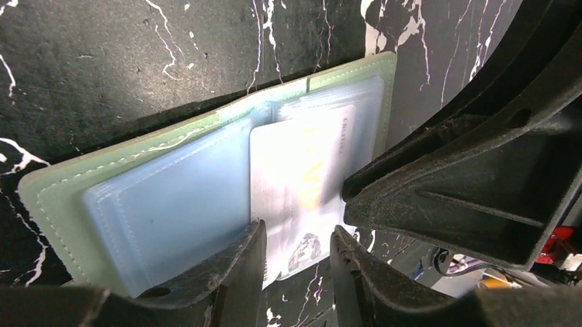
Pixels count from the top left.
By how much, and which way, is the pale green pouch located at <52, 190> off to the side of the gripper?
6.6 cm to the left.
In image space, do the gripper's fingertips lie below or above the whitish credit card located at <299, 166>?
Below.
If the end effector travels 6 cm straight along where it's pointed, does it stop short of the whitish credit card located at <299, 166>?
No.
